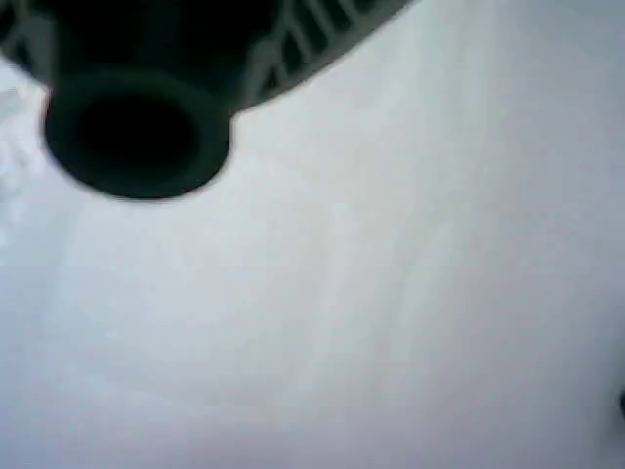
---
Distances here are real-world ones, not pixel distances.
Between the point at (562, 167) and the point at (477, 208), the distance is 4.5 centimeters.
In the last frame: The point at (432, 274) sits 22.5 centimeters from the camera.
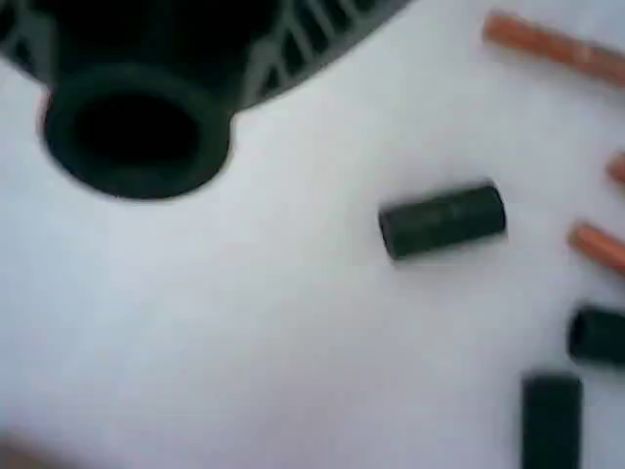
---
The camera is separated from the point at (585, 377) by 29.9 centimeters.
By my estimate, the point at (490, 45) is 33.2 centimeters from the camera.
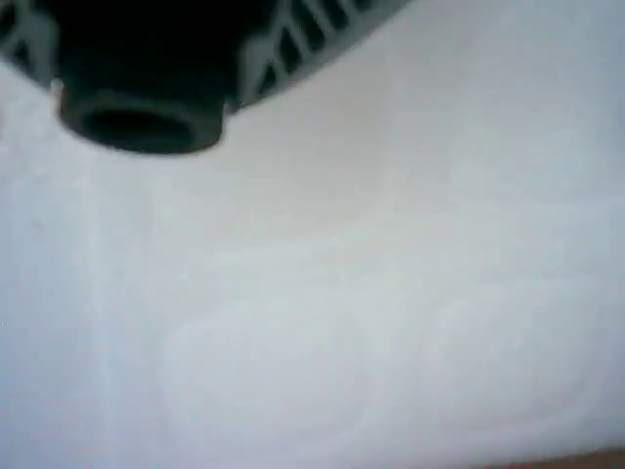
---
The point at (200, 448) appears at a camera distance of 17.5 centimeters.
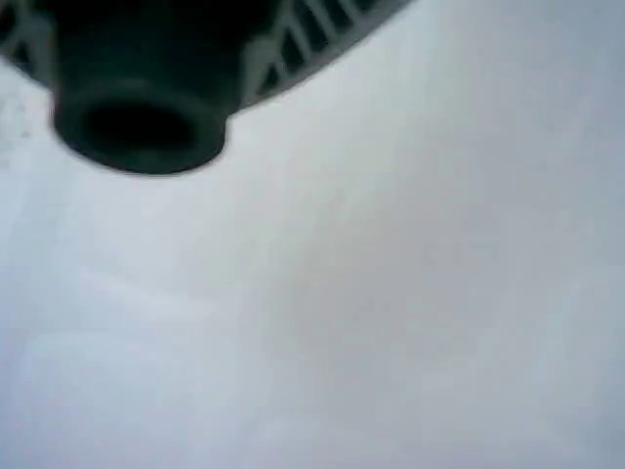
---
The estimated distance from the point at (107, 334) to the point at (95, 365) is 1.8 centimeters.
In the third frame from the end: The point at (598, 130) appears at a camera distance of 32.9 centimeters.
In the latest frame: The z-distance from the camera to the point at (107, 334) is 25.5 centimeters.
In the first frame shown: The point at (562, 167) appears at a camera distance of 21.5 centimeters.
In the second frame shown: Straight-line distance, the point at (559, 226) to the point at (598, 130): 8.2 centimeters.
